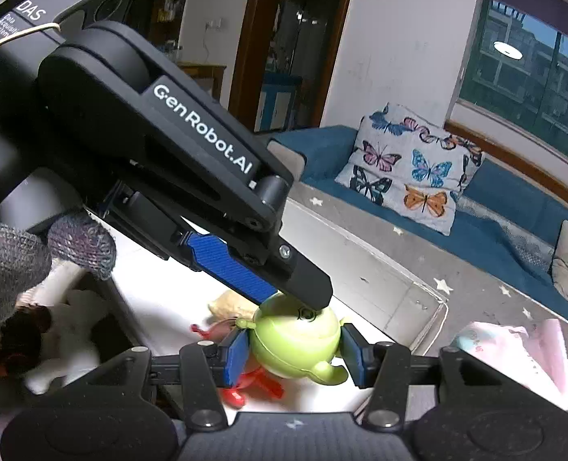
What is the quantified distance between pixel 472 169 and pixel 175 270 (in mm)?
1548

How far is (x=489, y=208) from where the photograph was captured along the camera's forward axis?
56.06 inches

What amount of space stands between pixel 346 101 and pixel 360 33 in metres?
0.503

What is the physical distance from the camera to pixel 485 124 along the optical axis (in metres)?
1.752

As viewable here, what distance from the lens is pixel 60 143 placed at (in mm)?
84

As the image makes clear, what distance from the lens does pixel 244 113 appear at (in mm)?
2540

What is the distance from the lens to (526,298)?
372mm

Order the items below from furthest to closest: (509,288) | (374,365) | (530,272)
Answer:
(530,272) > (509,288) > (374,365)

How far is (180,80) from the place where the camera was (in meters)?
0.072

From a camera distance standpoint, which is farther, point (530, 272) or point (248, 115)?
point (248, 115)

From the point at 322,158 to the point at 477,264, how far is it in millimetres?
848

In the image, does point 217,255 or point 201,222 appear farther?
point 217,255

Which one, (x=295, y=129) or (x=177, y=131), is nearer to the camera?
(x=177, y=131)

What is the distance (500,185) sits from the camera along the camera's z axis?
136.3cm

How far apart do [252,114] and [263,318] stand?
2749mm

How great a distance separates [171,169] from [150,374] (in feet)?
0.199

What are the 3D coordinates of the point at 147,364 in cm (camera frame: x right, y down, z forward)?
(-4.0, 3.8, 7.5)

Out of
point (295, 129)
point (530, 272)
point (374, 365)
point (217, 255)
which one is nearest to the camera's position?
point (374, 365)

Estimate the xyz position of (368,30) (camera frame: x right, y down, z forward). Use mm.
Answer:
(529, -1318, 1598)

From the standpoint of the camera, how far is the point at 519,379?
0.532 feet

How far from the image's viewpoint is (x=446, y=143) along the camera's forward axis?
1345 millimetres

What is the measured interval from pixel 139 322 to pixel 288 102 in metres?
3.528

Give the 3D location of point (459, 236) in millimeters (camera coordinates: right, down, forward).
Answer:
(841, 13, 1279)
